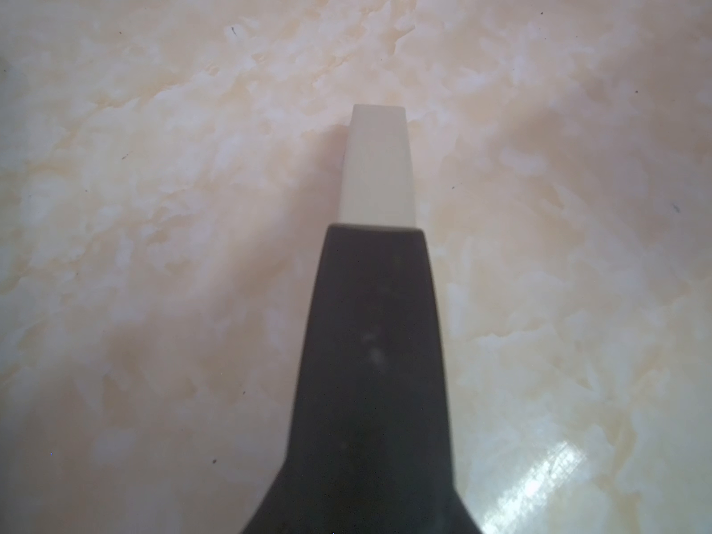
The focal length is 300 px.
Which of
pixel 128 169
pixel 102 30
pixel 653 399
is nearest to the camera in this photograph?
pixel 653 399

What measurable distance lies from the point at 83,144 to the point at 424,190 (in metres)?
0.19

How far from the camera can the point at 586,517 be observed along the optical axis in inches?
4.53

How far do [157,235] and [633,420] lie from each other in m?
0.23

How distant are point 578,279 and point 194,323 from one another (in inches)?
7.16

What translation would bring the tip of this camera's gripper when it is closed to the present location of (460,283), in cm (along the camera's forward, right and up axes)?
(4.8, 4.9, 4.3)

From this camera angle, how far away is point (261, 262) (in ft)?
0.48

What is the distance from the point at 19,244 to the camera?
148 millimetres

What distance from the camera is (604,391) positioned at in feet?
0.42

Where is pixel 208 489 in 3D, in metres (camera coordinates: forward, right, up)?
(0.118, -0.058, -0.081)

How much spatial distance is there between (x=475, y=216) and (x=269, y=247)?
0.10 m

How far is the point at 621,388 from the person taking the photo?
0.13 metres

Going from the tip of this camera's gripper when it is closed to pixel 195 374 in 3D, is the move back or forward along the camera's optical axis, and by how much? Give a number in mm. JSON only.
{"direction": "forward", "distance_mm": 36}

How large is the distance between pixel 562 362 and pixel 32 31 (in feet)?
1.15

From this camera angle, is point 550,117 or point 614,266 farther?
point 550,117

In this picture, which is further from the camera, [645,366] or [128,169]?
[128,169]

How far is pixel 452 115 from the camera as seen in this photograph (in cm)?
17.1

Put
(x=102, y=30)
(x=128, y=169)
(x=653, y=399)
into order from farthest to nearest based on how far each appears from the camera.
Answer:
(x=102, y=30)
(x=128, y=169)
(x=653, y=399)

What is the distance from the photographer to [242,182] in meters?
0.16

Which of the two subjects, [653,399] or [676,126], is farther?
[676,126]

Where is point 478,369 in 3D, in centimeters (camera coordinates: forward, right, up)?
(13.1, 5.4, -4.2)

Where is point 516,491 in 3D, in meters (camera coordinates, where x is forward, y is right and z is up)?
(0.118, 0.064, -0.083)

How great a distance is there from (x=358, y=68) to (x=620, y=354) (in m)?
0.20

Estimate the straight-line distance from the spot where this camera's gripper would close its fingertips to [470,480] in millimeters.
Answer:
59

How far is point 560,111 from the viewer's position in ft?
0.56

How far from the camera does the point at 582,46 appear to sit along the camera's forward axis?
0.19 meters

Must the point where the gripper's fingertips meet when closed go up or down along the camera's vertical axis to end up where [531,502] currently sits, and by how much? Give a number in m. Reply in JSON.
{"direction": "down", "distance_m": 0.036}
